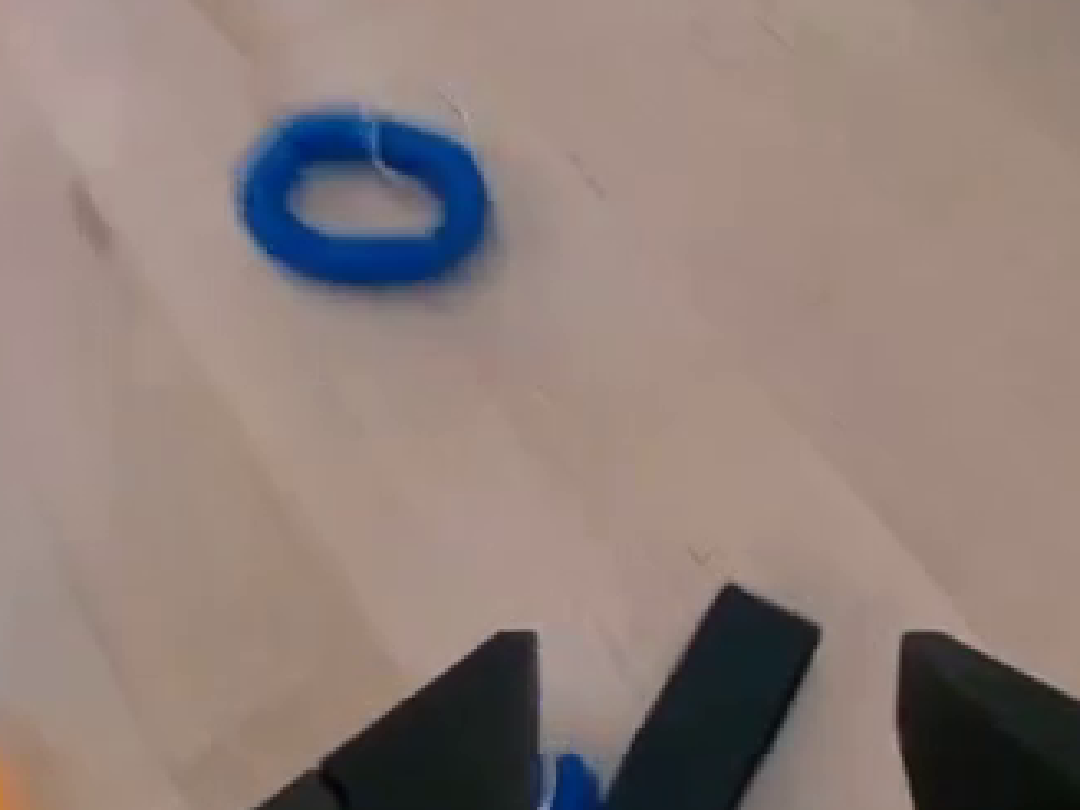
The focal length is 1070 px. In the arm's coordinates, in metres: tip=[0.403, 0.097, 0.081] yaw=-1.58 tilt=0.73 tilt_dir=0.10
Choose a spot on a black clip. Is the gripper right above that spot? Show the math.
Black clip: pixel (706, 745)
Spot straight below the gripper: (737, 771)
Offset right in the picture ≈ -0.005 m
Offset up in the picture ≈ 0.005 m
Picture right, in the arm's axes = (cos(yaw), sin(yaw)) = (cos(-1.58), sin(-1.58)) = (-0.009, -1.000)
Picture up, in the arm's axes = (-sin(yaw), cos(yaw)) = (1.000, -0.009)
Move = offset right × picture right + offset up × picture up = -0.005 × (-0.009, -1.000) + 0.005 × (1.000, -0.009) = (0.005, 0.005) m
Goal = tip + move = (0.403, 0.097) + (0.005, 0.005) = (0.408, 0.102) m
Distance to move = √(0.005² + 0.005²) = 0.007 m
Lined up (within 0.02 m)? 0.007 < 0.02, so yes
